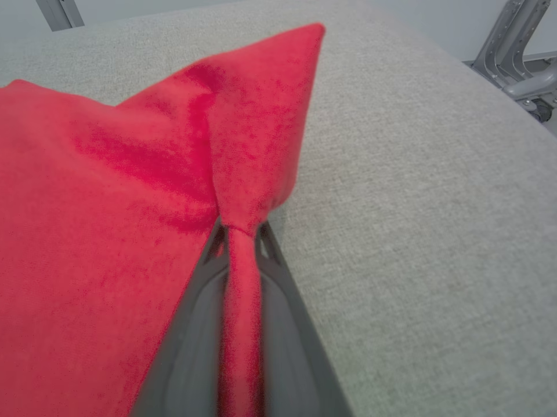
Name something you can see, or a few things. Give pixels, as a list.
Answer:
- red cloth (48, 231)

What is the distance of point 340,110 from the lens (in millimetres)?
181

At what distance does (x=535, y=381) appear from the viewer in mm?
102

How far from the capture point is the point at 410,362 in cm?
10.4

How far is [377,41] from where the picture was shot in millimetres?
244

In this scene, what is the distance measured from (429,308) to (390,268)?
20mm

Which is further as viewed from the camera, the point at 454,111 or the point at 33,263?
the point at 454,111

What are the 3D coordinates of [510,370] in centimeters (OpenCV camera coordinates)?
(8.0, 5.6, 10.4)

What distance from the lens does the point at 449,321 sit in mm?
113

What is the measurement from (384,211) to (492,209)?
0.053m

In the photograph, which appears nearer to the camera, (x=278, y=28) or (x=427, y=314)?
(x=427, y=314)

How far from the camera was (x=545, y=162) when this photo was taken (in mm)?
169

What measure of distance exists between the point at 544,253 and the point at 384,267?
0.073 metres

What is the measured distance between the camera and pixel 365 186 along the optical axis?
147mm

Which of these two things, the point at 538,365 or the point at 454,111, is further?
the point at 454,111

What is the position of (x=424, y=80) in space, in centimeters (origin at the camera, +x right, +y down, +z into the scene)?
(10.3, -9.1, 21.0)

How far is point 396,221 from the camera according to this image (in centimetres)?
13.7
